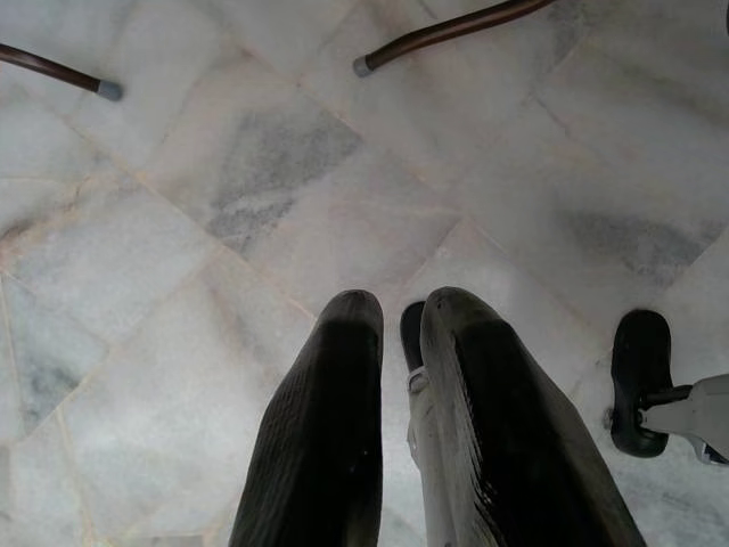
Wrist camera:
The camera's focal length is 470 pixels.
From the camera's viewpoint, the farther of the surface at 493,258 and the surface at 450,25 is the surface at 493,258.
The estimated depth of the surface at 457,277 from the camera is 26.3 in.
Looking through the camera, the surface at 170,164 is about 28.0 in away.
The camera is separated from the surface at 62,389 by 28.0 in.
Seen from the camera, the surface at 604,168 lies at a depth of 26.0 in.
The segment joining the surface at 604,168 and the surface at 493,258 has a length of 8.1 in.
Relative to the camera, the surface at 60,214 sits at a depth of 28.5 in.
